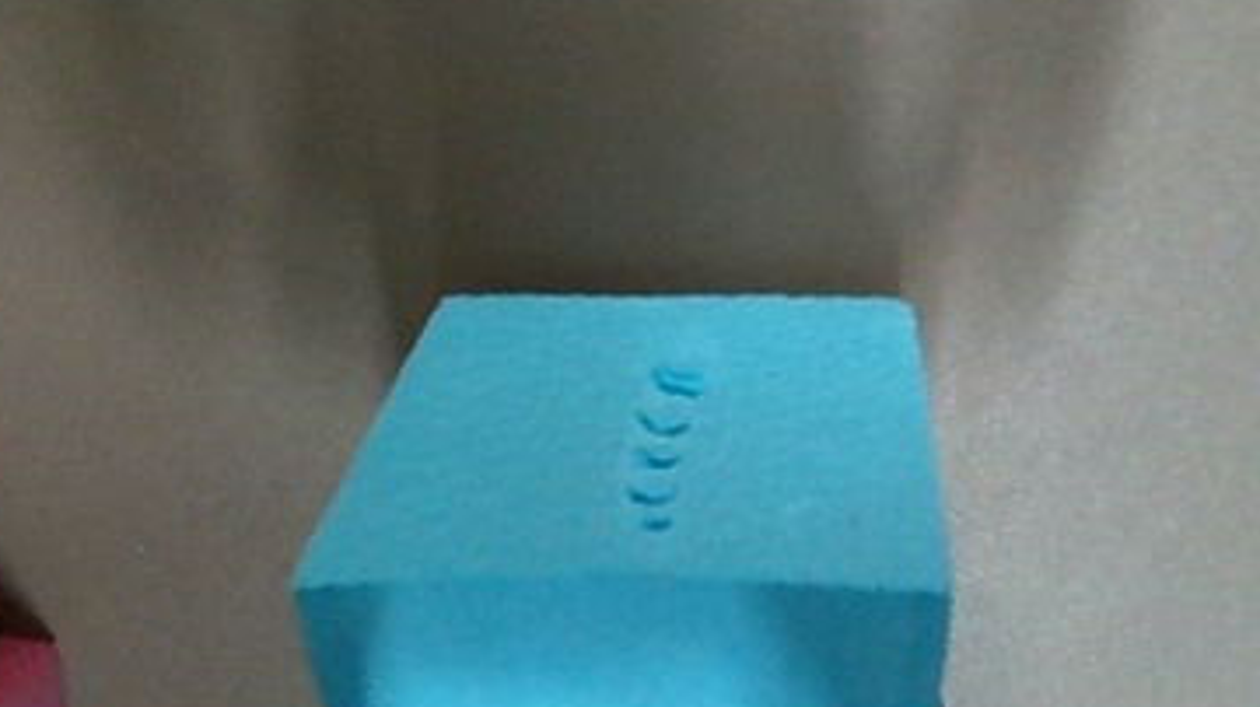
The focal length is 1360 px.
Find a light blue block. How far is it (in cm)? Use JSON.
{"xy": [628, 568], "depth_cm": 11.6}
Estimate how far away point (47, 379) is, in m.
0.187
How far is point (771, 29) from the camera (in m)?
0.163
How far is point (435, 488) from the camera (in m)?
0.128
